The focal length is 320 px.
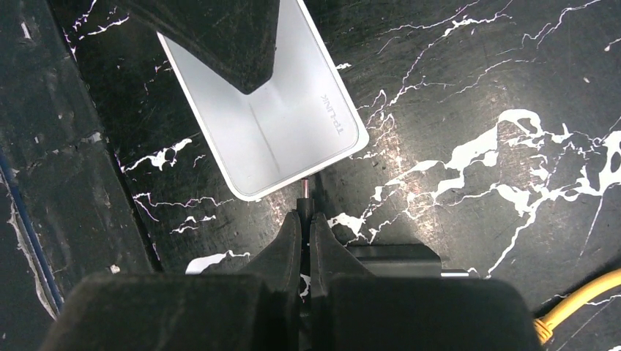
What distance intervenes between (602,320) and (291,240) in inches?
6.65

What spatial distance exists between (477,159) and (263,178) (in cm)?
10.8

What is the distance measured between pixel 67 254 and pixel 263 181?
13.4 cm

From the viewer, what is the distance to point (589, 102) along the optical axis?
156 mm

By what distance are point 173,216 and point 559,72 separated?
0.21 m

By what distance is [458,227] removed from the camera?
0.534ft

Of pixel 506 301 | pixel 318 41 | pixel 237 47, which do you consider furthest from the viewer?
pixel 318 41

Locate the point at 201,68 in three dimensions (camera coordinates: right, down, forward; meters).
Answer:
(-0.051, -0.052, 0.148)

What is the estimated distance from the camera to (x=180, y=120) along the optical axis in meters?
0.17

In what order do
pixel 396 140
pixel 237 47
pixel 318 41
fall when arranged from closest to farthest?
pixel 237 47
pixel 318 41
pixel 396 140

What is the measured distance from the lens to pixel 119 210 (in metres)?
0.18

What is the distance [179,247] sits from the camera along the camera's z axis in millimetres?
176

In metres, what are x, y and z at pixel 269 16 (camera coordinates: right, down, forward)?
(-0.012, -0.046, 0.089)

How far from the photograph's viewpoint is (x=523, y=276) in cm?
16.0

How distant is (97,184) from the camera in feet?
0.60

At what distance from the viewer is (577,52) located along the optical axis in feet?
0.51

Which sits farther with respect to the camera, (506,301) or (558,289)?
(558,289)

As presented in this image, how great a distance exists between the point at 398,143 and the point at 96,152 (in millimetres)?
171

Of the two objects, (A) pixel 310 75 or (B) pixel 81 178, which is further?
(B) pixel 81 178

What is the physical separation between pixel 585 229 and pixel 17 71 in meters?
0.32

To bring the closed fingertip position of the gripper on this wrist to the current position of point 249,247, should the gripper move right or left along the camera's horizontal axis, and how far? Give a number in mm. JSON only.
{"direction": "left", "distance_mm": 26}

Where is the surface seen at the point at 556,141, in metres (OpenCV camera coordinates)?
(0.123, -0.019, 0.158)

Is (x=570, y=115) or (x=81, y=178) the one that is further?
(x=81, y=178)

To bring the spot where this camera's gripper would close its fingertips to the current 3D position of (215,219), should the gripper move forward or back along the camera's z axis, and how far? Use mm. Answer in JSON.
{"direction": "forward", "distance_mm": 25}

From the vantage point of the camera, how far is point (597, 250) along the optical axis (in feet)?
0.52

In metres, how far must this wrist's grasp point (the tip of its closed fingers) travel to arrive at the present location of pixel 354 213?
0.04

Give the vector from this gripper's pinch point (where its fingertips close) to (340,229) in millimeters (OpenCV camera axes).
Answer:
(24, 10, 19)
